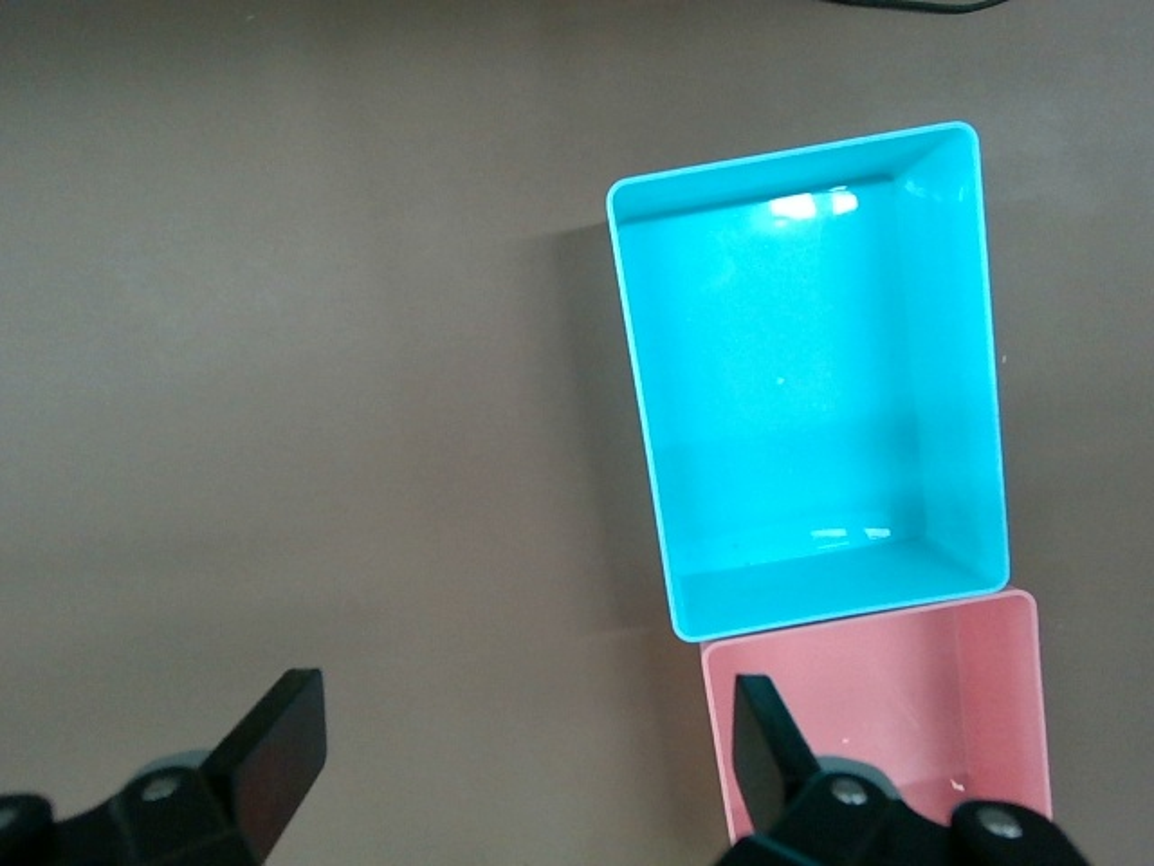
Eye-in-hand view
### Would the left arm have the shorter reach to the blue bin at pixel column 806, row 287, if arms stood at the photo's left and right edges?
no

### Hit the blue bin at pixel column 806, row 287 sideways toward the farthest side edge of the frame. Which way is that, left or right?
left

